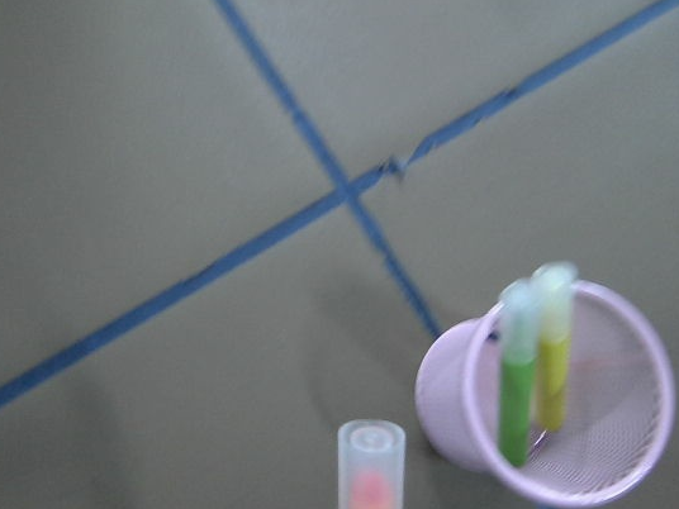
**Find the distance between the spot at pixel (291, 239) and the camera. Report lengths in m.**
0.344 metres

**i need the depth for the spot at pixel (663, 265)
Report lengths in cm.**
36.9 centimetres

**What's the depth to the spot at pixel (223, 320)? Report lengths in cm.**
33.2 centimetres

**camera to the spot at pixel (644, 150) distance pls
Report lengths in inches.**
14.9 inches

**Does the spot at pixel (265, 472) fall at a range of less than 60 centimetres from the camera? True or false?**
True

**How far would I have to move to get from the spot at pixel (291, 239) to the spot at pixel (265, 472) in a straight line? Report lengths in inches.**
5.2 inches

